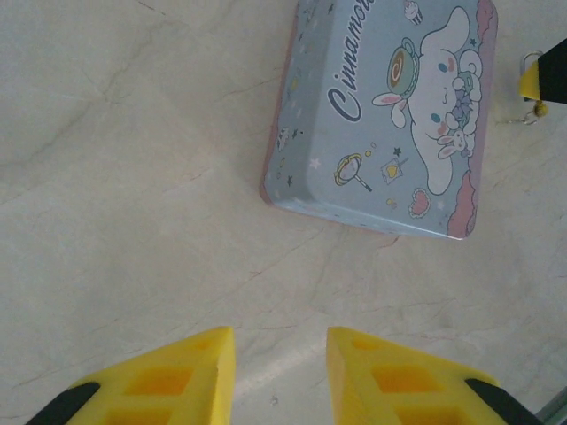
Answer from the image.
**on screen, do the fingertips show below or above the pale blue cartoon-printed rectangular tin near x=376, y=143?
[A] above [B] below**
B

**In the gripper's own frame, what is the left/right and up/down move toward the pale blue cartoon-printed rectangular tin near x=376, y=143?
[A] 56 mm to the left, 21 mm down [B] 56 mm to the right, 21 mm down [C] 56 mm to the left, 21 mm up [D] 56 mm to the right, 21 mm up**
D

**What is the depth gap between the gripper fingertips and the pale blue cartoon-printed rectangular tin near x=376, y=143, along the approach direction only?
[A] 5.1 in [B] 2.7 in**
A

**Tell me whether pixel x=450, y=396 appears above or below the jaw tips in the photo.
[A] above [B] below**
B

